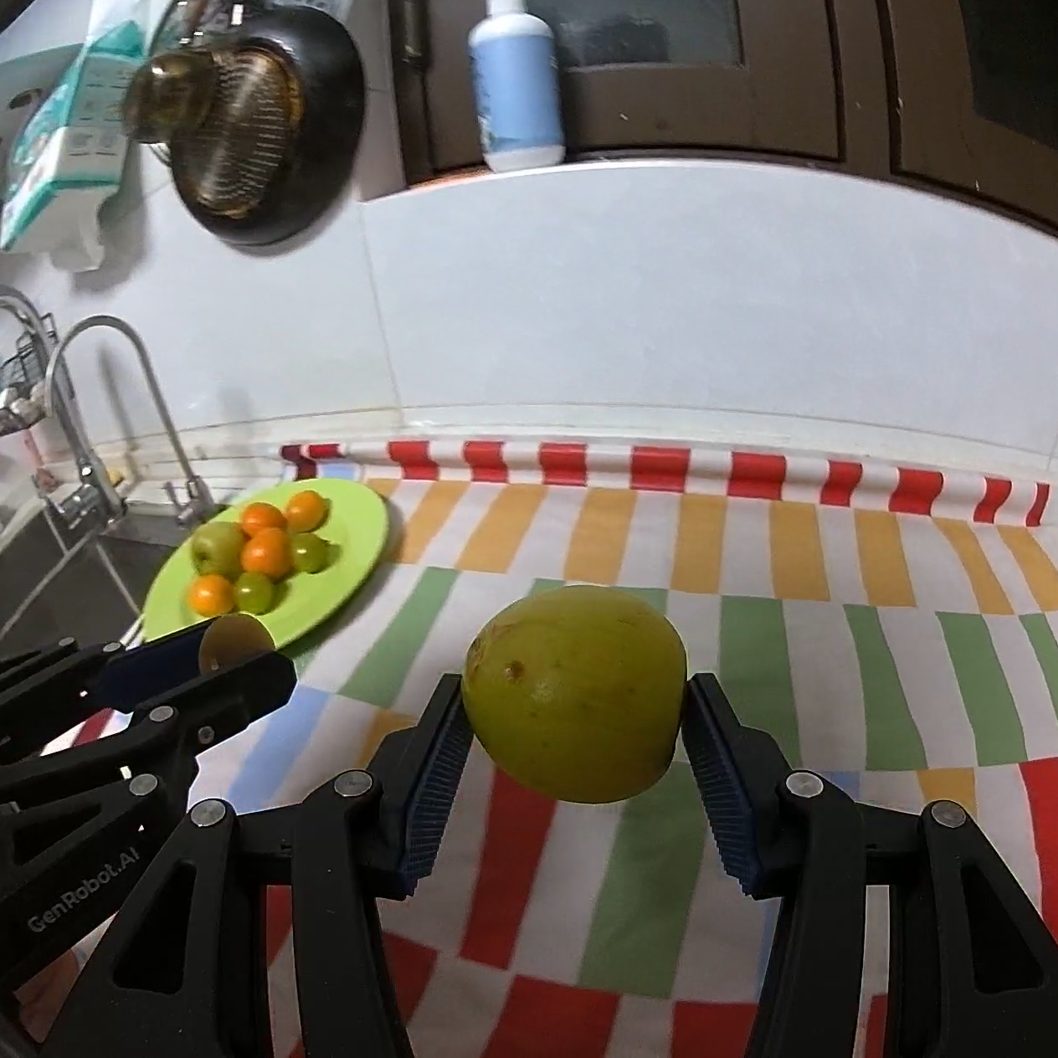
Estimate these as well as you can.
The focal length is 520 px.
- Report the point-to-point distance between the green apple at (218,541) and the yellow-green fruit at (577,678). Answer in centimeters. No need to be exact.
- distance from the green apple at (218,541) to the yellow-green fruit at (577,678) is roughly 35 cm
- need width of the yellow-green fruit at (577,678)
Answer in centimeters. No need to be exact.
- A grasp on the yellow-green fruit at (577,678) requires a jaw opening of about 4 cm.
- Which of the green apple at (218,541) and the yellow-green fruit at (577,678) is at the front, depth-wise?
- Looking at the green apple at (218,541) and the yellow-green fruit at (577,678), what sits nearer the lens is the yellow-green fruit.
